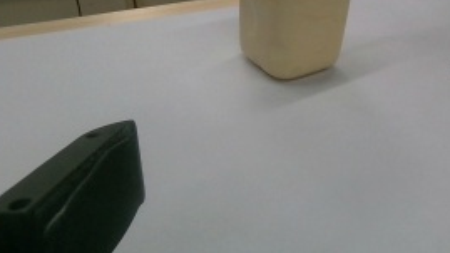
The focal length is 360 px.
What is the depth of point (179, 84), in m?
0.33
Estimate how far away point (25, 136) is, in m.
0.26
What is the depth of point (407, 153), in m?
0.27
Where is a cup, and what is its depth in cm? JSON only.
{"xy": [293, 5], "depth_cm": 29.3}
